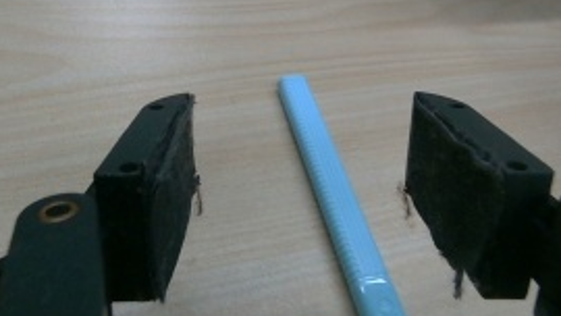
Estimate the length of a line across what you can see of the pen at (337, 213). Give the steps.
Real span ≈ 1.2 cm
Endpoints: (322, 220), (359, 205)
Span in the image = √((359 - 322)² + (220 - 205)²) = 40 px
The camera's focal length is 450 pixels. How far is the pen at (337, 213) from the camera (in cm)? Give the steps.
Distance from the camera = focal length · real span / span in the image = 450 · 1.2 / 40 = 13.5 cm
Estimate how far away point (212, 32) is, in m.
0.200
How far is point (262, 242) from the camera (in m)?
0.132
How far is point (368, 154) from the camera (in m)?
0.166
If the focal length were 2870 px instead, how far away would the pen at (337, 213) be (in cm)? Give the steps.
Distance from the camera = focal length · real span / span in the image = 2870 · 1.2 / 40 = 86.1 cm
